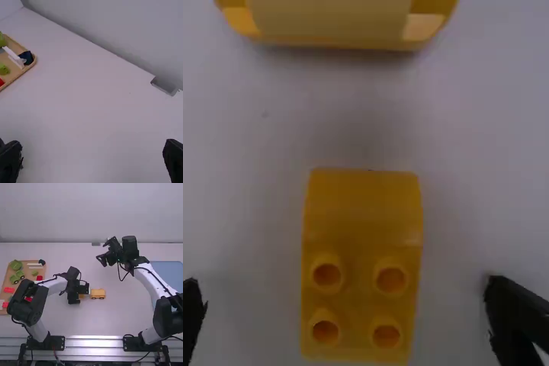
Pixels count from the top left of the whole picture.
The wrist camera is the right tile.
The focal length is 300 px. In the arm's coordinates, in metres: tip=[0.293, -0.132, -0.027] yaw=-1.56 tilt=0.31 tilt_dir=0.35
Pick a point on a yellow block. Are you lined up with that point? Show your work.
Yellow block: at (362, 263)
Going straight down, the gripper lands at: (345, 293)
Offset right in the picture ≈ 0.005 m
Offset up in the picture ≈ 0.018 m
Picture right, in the arm's axes = (cos(yaw), sin(yaw)) = (cos(-1.56), sin(-1.56)) = (0.011, -1.000)
Picture up, in the arm's axes = (-sin(yaw), cos(yaw)) = (1.000, 0.011)
Move = offset right * picture right + offset up * picture up = 0.005 * (0.011, -1.000) + 0.018 * (1.000, 0.011) = (0.018, -0.005) m
Goal = tip + move = (0.293, -0.132) + (0.018, -0.005) = (0.311, -0.137) m
Length of the move = sqrt(0.018^2 + (-0.005)^2) = 0.019 m
Lined up (within 0.02 m)? 0.019 < 0.02, so yes
